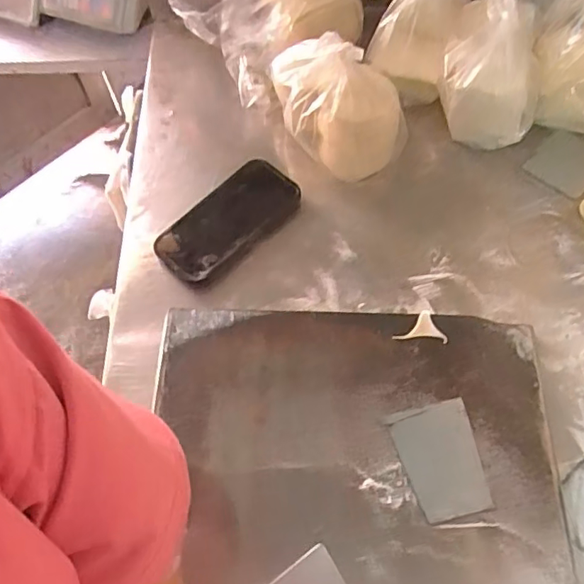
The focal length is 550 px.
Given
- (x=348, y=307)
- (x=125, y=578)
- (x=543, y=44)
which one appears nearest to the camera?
(x=125, y=578)

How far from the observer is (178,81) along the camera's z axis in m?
0.752

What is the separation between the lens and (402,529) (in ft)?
1.477

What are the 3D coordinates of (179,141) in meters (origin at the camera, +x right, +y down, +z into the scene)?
(-0.143, -0.189, 0.702)

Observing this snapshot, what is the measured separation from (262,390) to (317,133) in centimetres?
30.8

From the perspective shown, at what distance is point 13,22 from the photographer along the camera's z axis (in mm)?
869

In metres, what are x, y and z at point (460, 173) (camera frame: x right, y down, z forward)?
(0.199, -0.140, 0.664)

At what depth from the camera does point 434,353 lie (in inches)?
20.83

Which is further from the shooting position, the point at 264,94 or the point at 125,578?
the point at 264,94

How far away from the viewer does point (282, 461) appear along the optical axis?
0.478 metres

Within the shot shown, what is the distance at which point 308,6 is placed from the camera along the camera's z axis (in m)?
0.701

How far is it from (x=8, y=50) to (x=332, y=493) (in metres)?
0.869

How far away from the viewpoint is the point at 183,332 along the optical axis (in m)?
0.547

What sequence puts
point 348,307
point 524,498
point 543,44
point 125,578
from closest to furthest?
1. point 125,578
2. point 524,498
3. point 348,307
4. point 543,44

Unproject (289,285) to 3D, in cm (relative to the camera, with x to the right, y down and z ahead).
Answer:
(-0.3, -0.6, 59.7)

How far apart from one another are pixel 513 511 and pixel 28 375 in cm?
40.7

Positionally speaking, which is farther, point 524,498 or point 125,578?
point 524,498

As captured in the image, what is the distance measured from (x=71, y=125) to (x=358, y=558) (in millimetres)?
1554

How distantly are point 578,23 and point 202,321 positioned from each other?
1.679 feet

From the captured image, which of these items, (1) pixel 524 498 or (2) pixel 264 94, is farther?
(2) pixel 264 94

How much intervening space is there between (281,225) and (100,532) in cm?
43.2

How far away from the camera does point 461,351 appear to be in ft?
1.731

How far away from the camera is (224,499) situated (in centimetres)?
46.5
